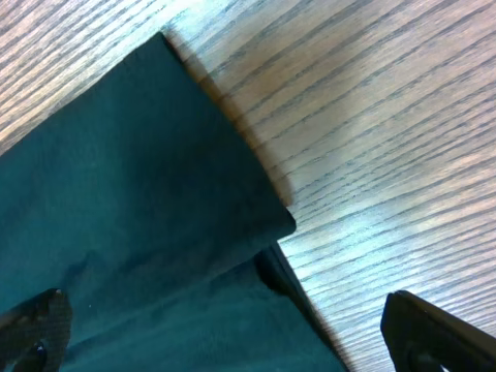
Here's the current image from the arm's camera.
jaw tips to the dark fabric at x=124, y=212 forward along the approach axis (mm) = 83
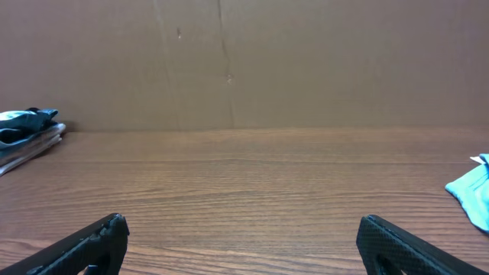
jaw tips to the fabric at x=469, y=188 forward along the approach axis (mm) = 230
